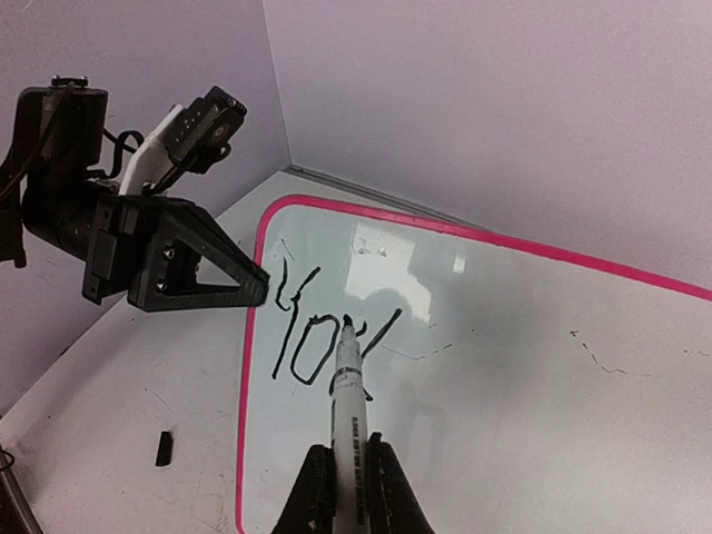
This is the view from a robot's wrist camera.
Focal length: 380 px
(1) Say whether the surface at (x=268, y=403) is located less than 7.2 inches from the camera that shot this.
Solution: No
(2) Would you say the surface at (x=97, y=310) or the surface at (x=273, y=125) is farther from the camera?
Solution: surface at (x=273, y=125)
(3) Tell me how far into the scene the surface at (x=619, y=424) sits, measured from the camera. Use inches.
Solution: 6.6
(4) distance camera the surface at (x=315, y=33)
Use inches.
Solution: 22.0
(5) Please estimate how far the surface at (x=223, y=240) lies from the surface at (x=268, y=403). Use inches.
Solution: 4.3
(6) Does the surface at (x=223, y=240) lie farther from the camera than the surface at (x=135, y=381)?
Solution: No
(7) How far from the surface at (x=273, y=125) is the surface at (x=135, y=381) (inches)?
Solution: 21.4
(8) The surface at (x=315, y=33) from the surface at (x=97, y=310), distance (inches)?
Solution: 23.0
